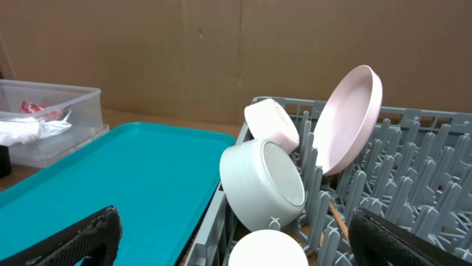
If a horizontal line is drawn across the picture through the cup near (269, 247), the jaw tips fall above it.
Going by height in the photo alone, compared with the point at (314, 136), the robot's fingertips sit lower.
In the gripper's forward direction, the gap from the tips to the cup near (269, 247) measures 0.05 meters.
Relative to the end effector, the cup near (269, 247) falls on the right.
